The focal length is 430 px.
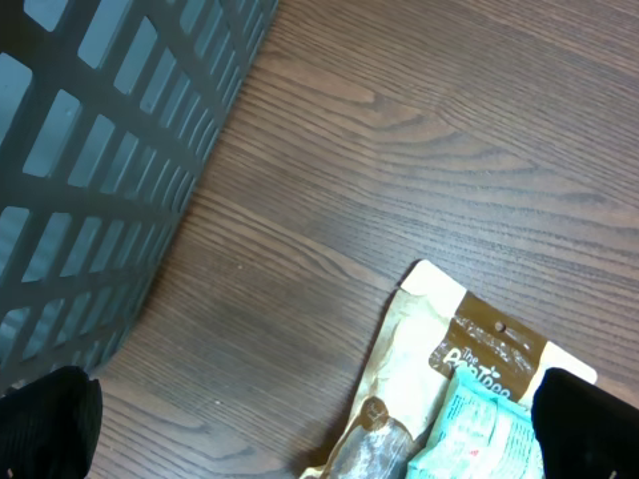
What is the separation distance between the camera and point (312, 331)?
0.33 metres

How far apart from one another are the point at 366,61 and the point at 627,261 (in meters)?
0.25

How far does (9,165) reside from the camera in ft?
0.39

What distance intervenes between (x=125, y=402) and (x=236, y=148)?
21.7 centimetres

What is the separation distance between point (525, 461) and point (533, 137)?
8.98 inches

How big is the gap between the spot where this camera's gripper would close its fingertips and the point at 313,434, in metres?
0.26

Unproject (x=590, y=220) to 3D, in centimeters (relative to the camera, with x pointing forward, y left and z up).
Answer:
(32.9, -20.2, 1.4)

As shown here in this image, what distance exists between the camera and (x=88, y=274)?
206 mm

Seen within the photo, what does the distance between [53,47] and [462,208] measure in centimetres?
28.3

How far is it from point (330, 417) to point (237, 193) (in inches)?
7.28

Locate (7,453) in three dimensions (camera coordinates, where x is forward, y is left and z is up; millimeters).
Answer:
(67, 50, -34)

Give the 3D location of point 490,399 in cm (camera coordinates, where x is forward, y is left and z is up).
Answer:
(29.8, -11.6, -11.0)

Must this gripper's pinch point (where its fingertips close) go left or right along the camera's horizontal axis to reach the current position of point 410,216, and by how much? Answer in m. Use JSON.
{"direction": "right", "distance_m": 0.073}

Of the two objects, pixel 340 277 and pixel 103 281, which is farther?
pixel 340 277

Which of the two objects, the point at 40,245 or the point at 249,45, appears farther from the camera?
the point at 249,45

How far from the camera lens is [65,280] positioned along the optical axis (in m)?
0.18

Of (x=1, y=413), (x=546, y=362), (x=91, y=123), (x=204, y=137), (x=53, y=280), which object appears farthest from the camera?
(x=546, y=362)

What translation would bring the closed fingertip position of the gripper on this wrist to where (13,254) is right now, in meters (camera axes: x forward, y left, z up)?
(0.044, 0.097, 0.029)

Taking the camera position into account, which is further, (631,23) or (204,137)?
(631,23)

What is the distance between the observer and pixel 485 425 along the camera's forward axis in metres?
0.29

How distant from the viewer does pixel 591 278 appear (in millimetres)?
327

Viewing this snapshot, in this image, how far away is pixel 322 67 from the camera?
1.110 ft

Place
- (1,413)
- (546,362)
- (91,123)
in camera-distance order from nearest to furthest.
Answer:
(1,413)
(91,123)
(546,362)

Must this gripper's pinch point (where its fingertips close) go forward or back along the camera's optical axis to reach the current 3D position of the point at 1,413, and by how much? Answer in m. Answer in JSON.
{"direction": "back", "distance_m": 0.028}

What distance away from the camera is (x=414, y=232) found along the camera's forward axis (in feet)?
1.09

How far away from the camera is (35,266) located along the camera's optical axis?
157 mm

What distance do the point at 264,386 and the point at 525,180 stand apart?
25.2cm
